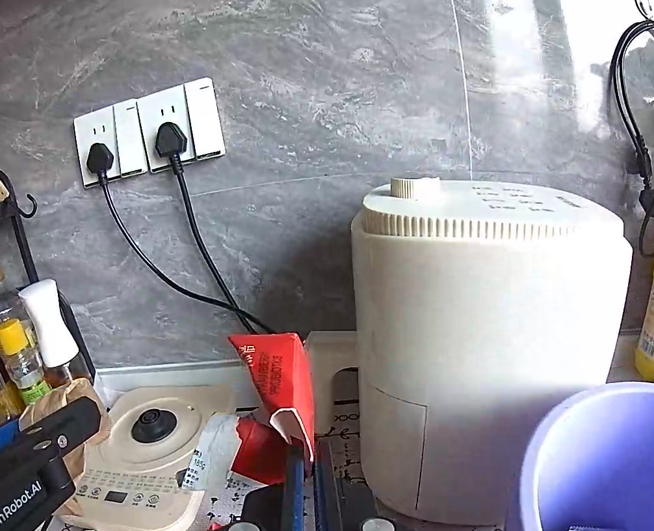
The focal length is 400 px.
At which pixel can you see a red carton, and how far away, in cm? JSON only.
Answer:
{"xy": [281, 389], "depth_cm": 11.9}

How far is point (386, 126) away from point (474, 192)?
5.62 inches

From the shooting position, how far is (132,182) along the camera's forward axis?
1.366 ft

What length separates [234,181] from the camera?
42.0 centimetres

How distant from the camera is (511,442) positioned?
0.232 metres

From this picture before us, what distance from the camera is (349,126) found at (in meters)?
0.403

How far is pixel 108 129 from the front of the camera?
38.9cm

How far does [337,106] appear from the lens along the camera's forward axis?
397 mm

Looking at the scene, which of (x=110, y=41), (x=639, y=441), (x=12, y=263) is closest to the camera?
(x=639, y=441)

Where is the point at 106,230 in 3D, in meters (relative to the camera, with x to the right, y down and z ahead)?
(-0.263, -0.054, 0.432)

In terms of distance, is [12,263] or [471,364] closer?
[471,364]

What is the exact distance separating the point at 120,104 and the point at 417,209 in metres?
0.348

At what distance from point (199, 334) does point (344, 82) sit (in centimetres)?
34.2

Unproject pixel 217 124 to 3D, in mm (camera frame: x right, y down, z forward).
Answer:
(-110, -153, 392)

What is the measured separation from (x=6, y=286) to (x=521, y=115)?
0.653 m

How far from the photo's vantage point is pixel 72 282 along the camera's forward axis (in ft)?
1.485

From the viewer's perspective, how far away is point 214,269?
0.439 m

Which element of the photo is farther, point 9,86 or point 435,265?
point 9,86
